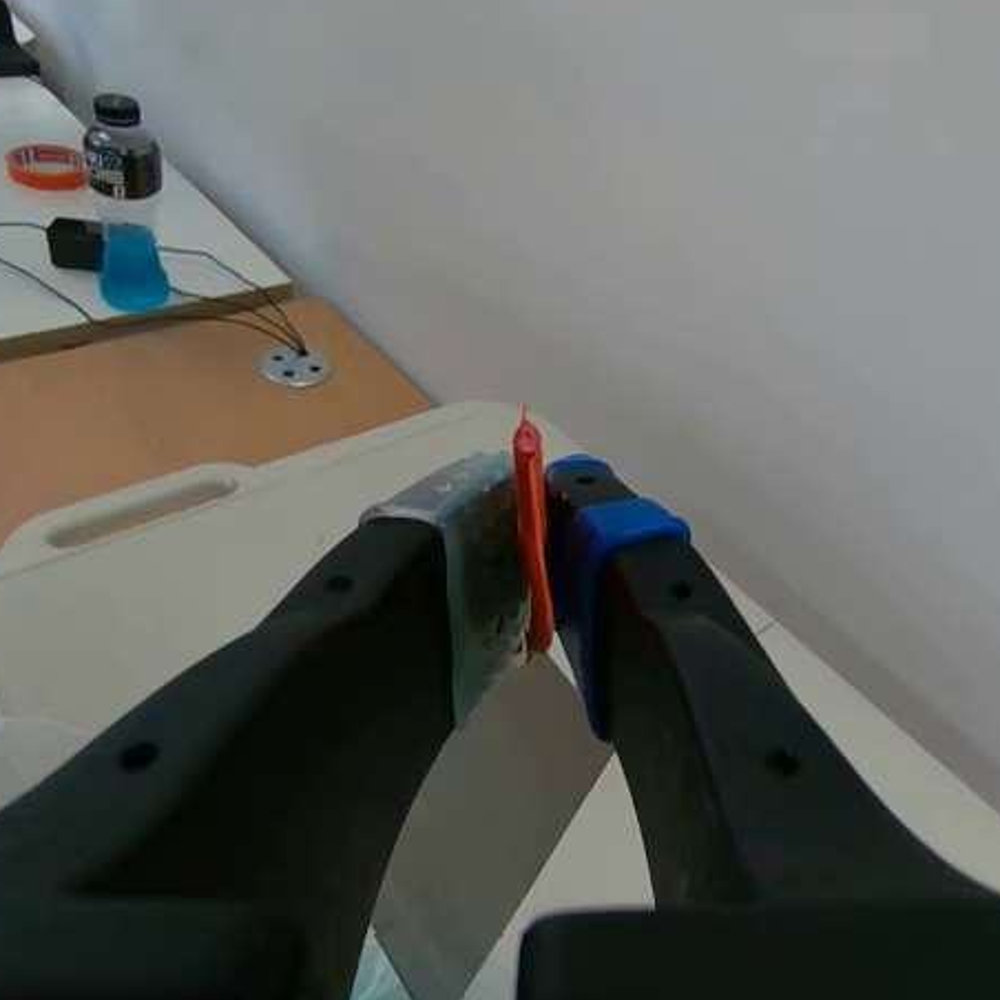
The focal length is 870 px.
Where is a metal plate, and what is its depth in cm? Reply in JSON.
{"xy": [299, 372], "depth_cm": 95.1}
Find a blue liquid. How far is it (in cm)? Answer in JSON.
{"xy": [131, 273], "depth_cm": 93.2}
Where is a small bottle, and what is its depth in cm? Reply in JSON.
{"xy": [122, 158], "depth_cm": 83.3}
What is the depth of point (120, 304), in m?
0.936
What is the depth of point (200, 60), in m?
1.083
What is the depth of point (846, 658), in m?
0.709
